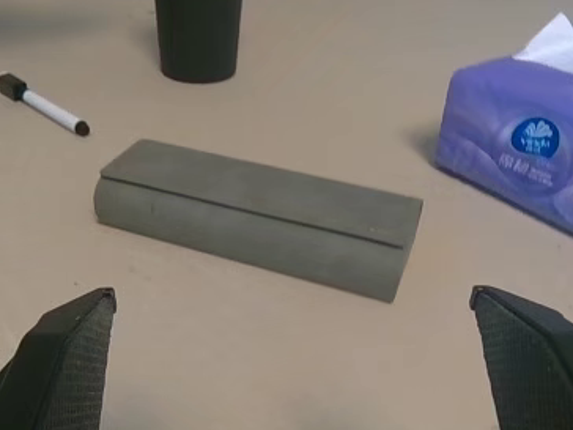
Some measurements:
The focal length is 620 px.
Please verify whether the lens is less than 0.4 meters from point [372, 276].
Yes.
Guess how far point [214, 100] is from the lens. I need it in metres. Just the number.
0.479
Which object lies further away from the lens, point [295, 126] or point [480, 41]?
point [480, 41]
